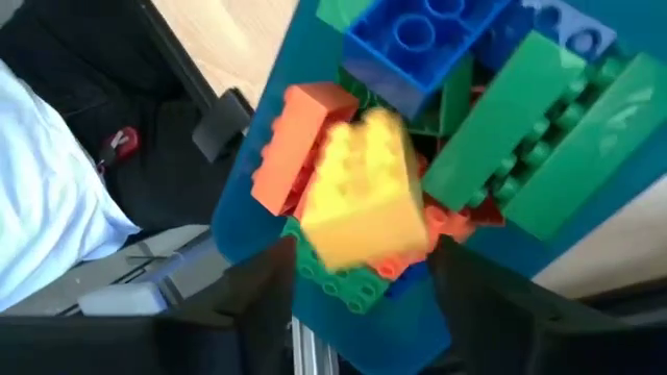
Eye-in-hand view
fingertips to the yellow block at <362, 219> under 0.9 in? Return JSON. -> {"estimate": true}
